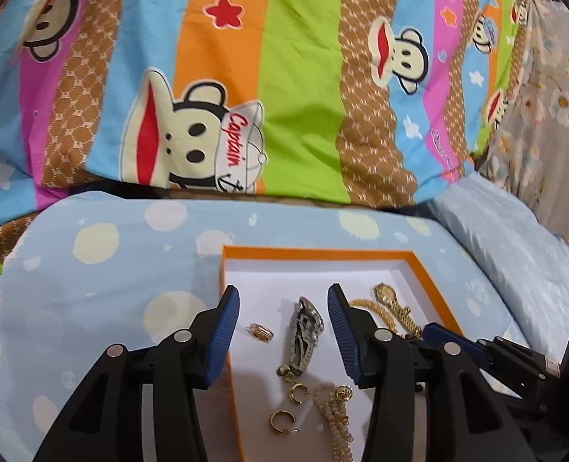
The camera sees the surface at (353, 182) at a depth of 40 centimeters.
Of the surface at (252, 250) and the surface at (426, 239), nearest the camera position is the surface at (252, 250).
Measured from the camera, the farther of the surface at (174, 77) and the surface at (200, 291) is the surface at (174, 77).
